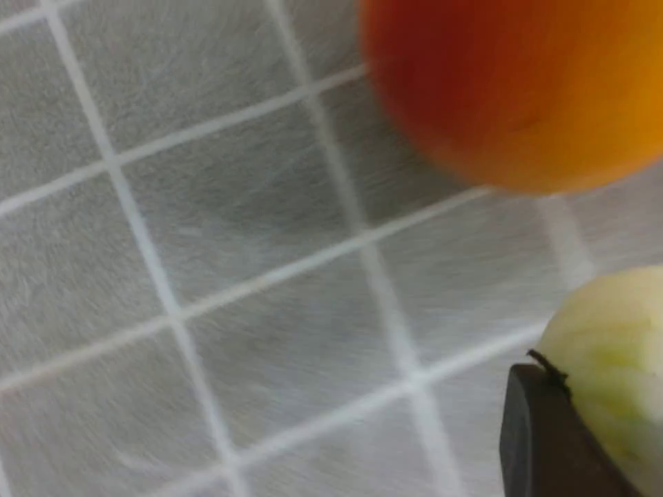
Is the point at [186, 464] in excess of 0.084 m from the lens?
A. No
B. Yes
B

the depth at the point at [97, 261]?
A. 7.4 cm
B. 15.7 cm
B

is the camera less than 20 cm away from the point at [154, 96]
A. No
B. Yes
B

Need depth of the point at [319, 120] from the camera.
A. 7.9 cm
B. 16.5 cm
B

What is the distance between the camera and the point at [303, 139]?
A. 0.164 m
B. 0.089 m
A

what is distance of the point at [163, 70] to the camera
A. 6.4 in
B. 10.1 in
A

